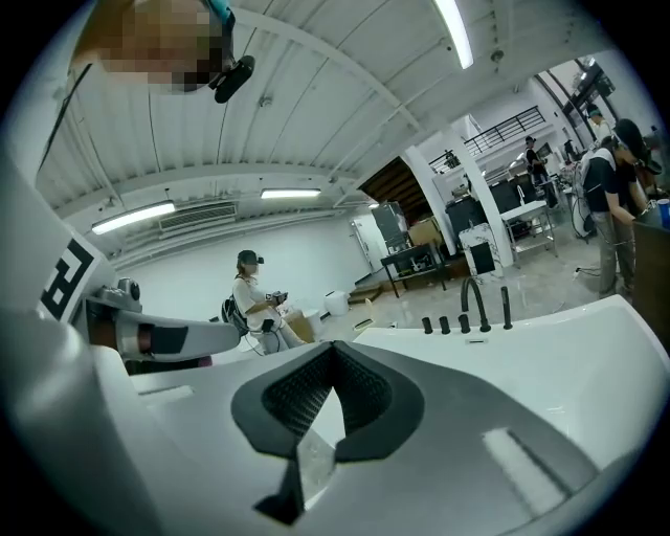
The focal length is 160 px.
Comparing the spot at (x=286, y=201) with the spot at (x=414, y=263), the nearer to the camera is the spot at (x=414, y=263).
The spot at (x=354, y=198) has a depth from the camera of 4.59 m.
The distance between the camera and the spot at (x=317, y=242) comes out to 4.31 m.
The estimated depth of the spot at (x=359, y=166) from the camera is 3.17 m.
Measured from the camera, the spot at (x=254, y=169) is 1.86 m away.
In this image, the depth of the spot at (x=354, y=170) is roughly 3.24 m.
